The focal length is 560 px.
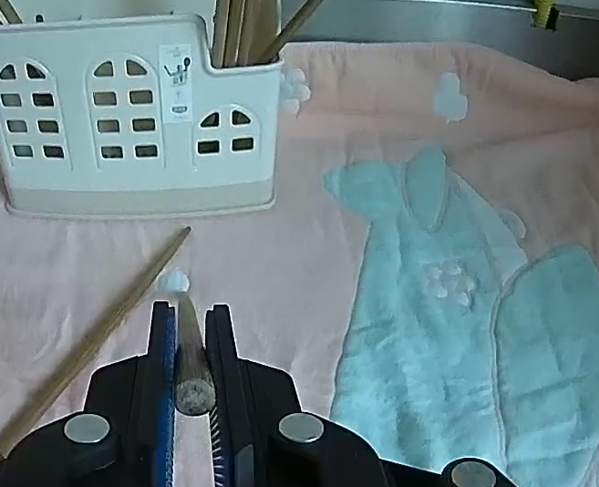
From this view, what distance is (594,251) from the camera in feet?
1.22

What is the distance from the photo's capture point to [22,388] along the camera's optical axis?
0.844ft

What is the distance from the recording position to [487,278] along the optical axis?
35.4 cm

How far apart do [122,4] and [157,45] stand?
7.1 centimetres

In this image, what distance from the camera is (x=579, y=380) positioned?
0.29 metres

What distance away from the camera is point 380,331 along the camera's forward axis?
31.4 cm

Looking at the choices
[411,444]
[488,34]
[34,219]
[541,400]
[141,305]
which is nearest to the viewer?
[411,444]

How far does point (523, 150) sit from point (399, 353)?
24.9 cm

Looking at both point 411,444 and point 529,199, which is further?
point 529,199

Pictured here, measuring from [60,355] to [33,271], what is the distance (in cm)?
7.2

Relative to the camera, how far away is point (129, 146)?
335 millimetres

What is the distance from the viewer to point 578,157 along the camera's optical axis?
44.9 centimetres

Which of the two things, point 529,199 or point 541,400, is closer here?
point 541,400

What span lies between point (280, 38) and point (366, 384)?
202 mm

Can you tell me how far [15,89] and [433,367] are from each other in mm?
291

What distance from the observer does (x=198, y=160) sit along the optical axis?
1.158 ft

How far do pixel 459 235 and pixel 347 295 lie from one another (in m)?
0.10

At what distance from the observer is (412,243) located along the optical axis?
37.6 centimetres

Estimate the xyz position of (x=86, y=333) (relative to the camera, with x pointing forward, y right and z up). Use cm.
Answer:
(29.0, -11.5, -5.1)

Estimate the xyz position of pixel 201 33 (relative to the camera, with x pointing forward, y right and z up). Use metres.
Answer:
(0.295, -0.052, 0.117)

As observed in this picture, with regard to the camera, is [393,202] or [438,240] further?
[393,202]

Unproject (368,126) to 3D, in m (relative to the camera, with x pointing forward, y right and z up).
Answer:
(0.472, 0.061, 0.098)

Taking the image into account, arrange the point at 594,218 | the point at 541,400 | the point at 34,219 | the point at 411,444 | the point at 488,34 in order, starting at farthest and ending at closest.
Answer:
the point at 488,34 > the point at 594,218 > the point at 34,219 > the point at 541,400 > the point at 411,444
